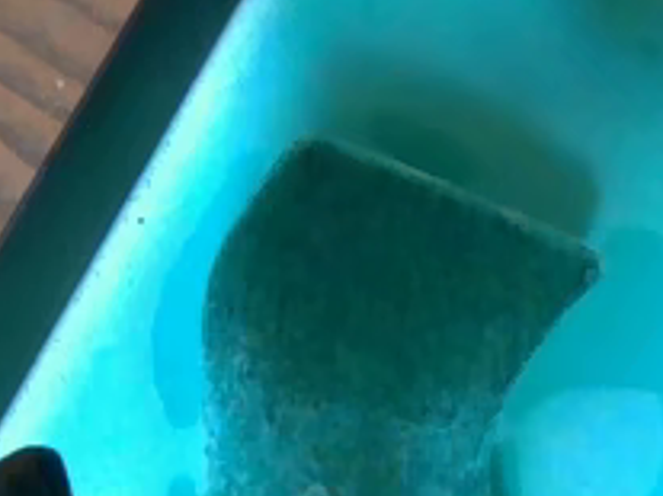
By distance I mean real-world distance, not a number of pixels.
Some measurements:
Calculate the distance from point x=148, y=270 to point x=229, y=43. Answer: roughly 4.9cm
10cm: is point x=148, y=270 farther than that from the camera? Yes or no? Answer: yes
Tell me the distance from the viewpoint to point x=555, y=440. Answer: roughly 21.7cm
How far is point x=129, y=379 from where the picture was taken? Answer: roughly 21.7cm
I want to know how far point x=24, y=440 is from point x=129, y=379. Answer: roughly 2.2cm
From where this photo was taken, how far away is point x=558, y=401? Answer: roughly 21.8cm
Calculate the distance from point x=555, y=440 to point x=606, y=139. Answer: roughly 6.5cm
What's the distance to point x=229, y=43 from the camera position? Answer: roughly 22.2cm
